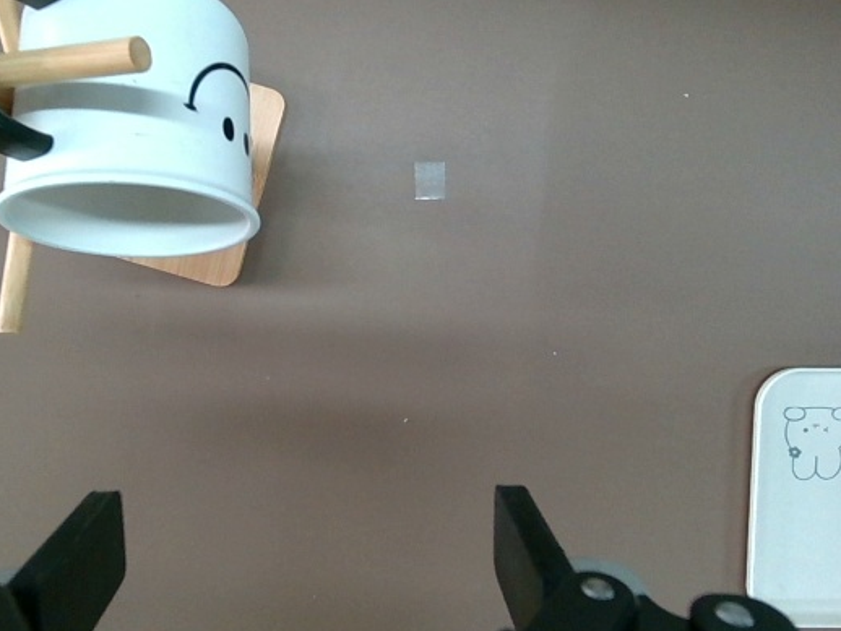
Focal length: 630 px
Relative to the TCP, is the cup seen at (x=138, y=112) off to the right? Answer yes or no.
No
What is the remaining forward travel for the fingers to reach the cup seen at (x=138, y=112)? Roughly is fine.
5 centimetres in the pointing direction.
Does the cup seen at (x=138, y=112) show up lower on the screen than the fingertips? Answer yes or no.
No.
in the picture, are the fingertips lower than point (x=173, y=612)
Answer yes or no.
No.
